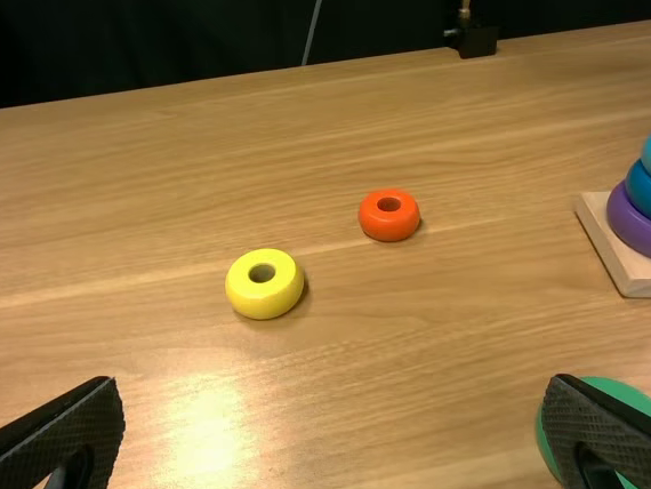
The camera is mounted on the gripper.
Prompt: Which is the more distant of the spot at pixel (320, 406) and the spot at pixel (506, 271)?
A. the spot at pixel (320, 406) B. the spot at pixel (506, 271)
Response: B

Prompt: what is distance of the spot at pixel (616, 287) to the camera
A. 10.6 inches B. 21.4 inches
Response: A

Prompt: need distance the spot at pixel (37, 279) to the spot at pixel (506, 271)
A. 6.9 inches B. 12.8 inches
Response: B

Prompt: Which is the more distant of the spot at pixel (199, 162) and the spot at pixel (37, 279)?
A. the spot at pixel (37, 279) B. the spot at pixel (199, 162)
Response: B

